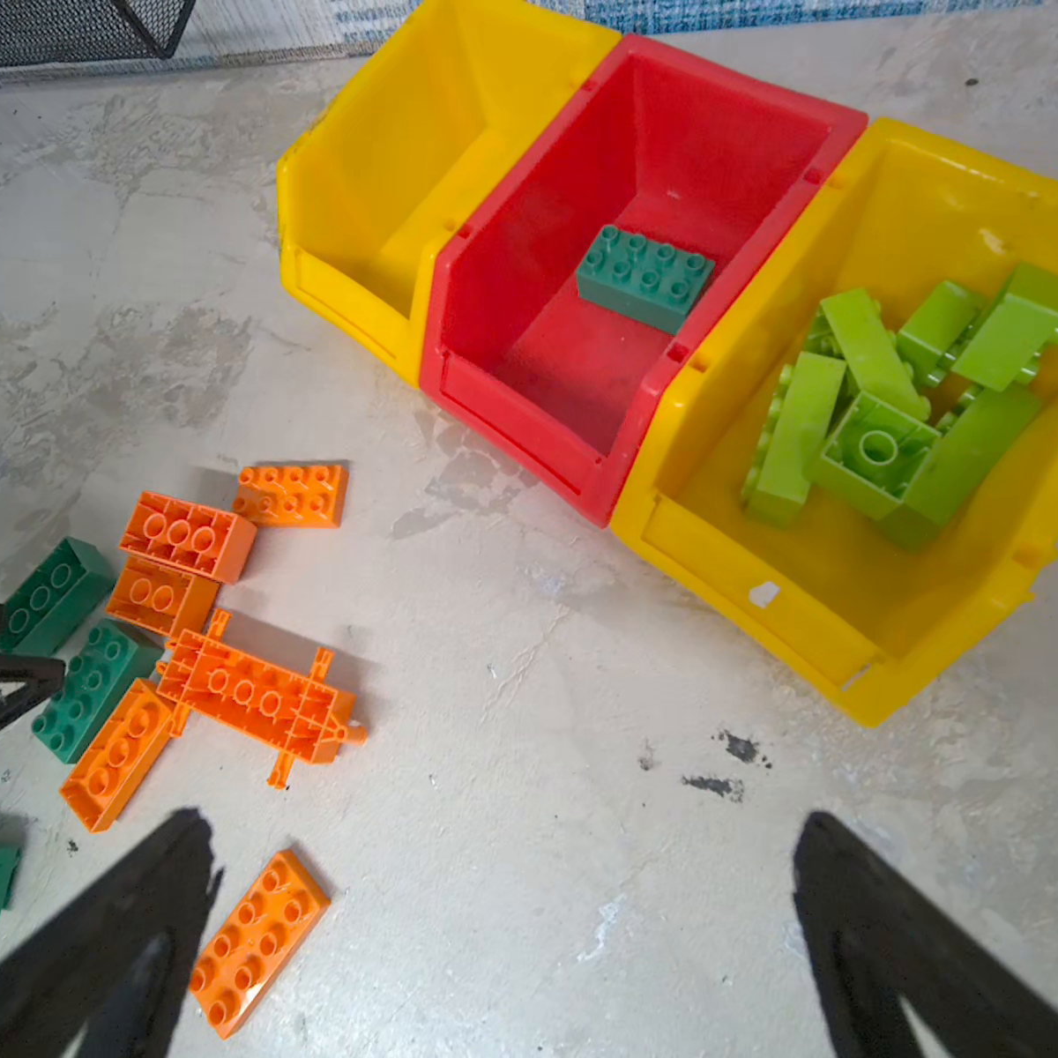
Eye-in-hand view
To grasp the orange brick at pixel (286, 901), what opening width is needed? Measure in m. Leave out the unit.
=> 0.032
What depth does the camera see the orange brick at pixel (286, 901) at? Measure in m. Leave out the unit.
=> 0.259
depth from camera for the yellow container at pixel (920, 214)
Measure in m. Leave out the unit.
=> 0.239
